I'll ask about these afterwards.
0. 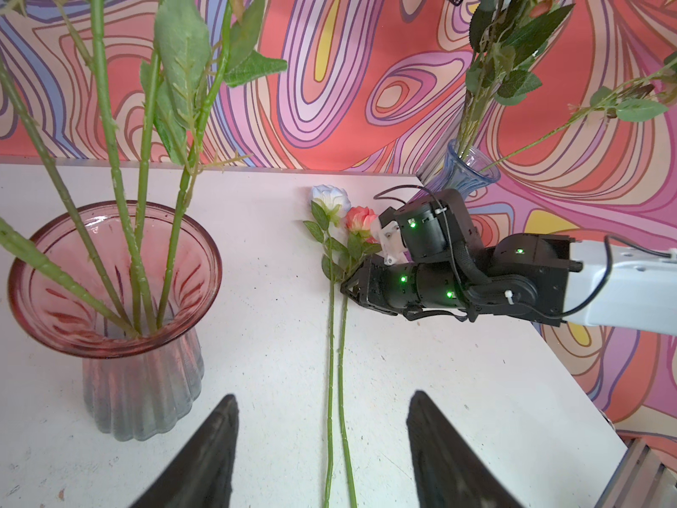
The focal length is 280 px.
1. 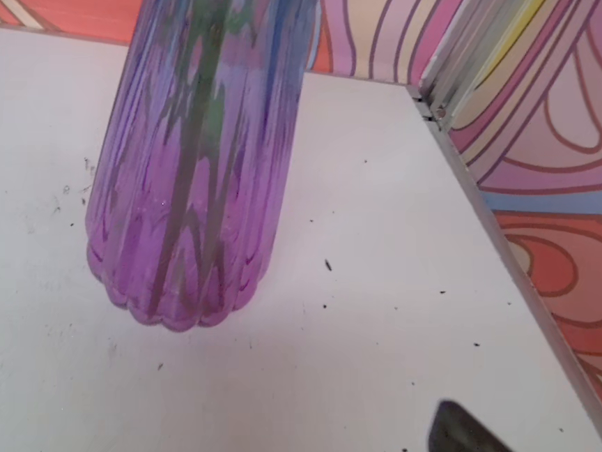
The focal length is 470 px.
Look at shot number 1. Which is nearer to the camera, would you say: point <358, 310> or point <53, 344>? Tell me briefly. Point <53, 344> is nearer the lens.
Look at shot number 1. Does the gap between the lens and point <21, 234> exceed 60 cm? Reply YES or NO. NO
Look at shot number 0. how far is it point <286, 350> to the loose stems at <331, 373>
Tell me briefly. roughly 6.8 cm
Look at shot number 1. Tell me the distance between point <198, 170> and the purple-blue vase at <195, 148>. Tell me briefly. I get 1.0 cm.
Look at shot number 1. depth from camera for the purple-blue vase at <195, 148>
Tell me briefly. Maybe 18.5 cm.
